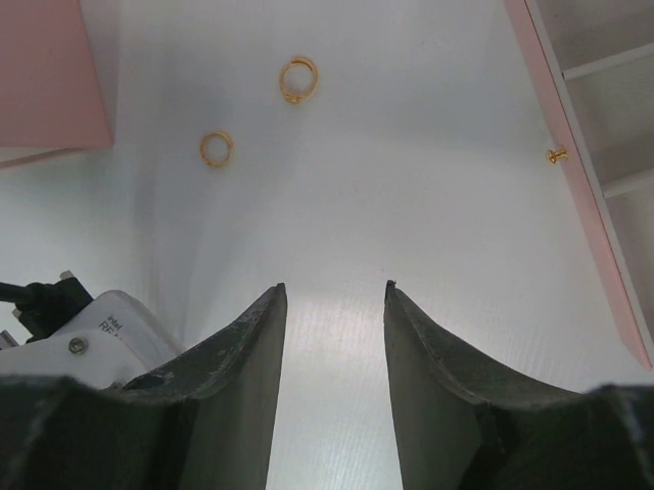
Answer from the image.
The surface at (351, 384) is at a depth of 279 mm.
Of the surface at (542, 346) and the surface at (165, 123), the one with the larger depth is the surface at (165, 123).
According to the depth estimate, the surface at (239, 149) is 267 mm from the camera.
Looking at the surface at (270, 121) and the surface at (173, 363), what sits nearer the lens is the surface at (173, 363).
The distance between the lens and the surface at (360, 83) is 239 mm.
